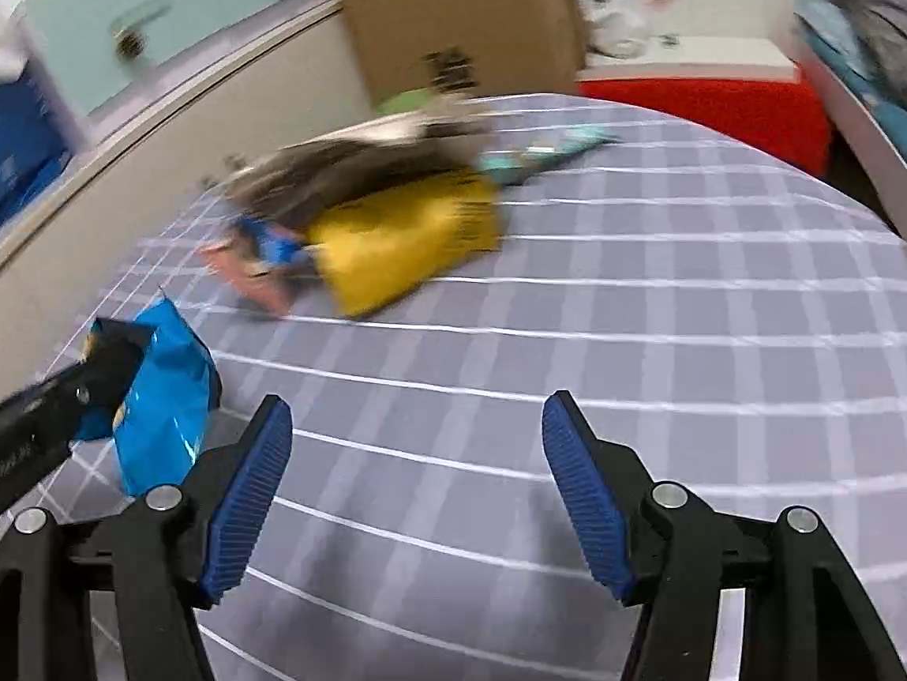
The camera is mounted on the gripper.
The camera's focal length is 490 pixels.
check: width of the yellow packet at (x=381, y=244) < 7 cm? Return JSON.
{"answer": true}

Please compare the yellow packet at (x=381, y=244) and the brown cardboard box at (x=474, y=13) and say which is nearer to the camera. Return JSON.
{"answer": "yellow packet"}

